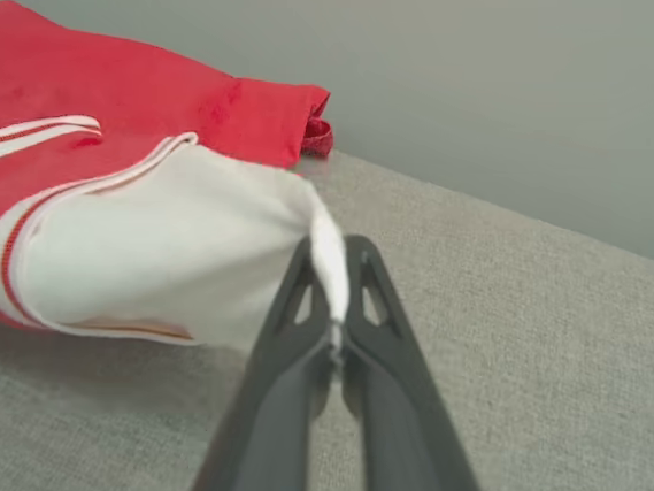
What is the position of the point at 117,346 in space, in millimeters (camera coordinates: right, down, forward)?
(-82, 39, 222)

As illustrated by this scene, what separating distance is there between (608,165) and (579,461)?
0.308 metres

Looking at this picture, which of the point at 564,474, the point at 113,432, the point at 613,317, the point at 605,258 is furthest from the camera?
the point at 605,258

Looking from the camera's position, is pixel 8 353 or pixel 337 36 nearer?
pixel 8 353

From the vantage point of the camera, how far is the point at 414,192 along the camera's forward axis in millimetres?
340

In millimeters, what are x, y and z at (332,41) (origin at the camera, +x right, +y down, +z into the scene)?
(5, -176, 476)

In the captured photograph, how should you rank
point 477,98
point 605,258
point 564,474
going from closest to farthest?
point 564,474
point 605,258
point 477,98

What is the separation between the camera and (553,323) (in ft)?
0.923

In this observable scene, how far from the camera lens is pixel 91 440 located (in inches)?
7.84

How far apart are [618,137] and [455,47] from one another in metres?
0.148

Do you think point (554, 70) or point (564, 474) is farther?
point (554, 70)

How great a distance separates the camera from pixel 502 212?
0.356 metres

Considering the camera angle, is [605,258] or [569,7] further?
[569,7]

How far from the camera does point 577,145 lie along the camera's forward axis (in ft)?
1.514

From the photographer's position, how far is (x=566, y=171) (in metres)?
0.482

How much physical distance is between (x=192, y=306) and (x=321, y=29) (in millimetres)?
393

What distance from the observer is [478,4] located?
40.9cm

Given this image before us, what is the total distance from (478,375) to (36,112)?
0.247 metres

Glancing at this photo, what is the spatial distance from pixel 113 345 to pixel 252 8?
35.9cm

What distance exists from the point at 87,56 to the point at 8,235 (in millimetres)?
196

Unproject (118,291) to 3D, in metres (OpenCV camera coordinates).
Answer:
(-0.050, 0.011, 0.135)

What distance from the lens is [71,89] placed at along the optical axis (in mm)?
288

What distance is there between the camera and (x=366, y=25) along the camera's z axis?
455 mm
